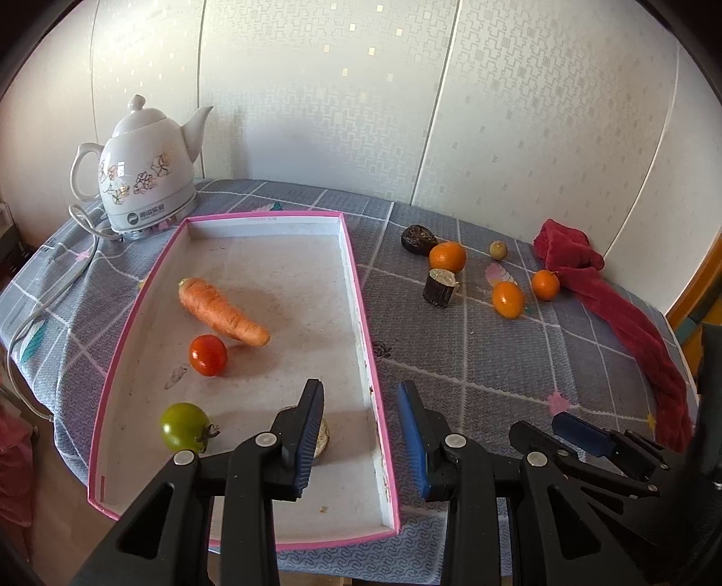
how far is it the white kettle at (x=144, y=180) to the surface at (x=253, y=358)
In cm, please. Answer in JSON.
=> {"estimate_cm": 27.2}
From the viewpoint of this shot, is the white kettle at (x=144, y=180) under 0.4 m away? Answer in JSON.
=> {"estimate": true}
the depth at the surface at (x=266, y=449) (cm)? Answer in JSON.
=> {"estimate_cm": 7.1}
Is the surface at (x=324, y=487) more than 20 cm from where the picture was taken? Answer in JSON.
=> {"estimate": false}
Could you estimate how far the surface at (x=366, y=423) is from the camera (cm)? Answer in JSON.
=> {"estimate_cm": 17.3}
